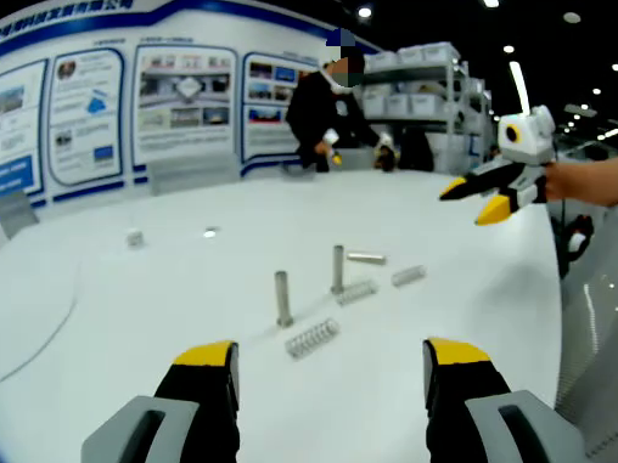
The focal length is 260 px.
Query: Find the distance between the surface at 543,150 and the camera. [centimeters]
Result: around 21.5 cm
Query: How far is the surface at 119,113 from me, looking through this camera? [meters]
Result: around 1.454 m
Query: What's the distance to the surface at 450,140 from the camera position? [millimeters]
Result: around 1794 mm
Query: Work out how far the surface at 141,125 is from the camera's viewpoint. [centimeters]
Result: around 161.0 cm
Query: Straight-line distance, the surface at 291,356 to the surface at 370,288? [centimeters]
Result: around 14.0 cm
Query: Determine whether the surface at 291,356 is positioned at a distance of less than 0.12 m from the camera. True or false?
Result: false
